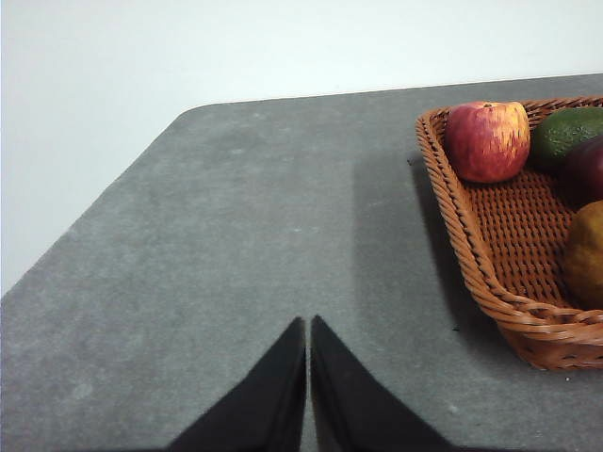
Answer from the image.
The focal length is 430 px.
d(the green avocado-like fruit at column 570, row 131, the spot at column 421, row 235) (cm): 15.3
camera-to-green avocado-like fruit at column 570, row 131 distance (cm): 35.7
range to the spot at column 171, row 237 (cm): 38.3
the spot at column 421, row 235 observed depth (cm): 34.9
the spot at column 497, row 70 camera distance (cm): 67.3
